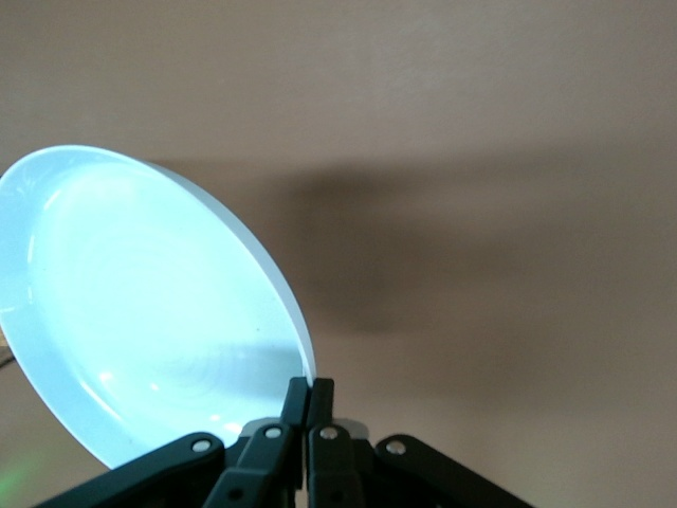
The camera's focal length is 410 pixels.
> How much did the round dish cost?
I can't tell what the dish cost from a photo.
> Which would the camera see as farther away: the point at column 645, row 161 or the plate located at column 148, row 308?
point at column 645, row 161
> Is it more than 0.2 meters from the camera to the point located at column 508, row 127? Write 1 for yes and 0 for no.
1
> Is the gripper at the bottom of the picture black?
Yes, the gripper is mostly black.
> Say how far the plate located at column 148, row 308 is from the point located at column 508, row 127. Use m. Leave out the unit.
0.352
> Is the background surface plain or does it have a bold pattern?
Plain, with blurry shadows
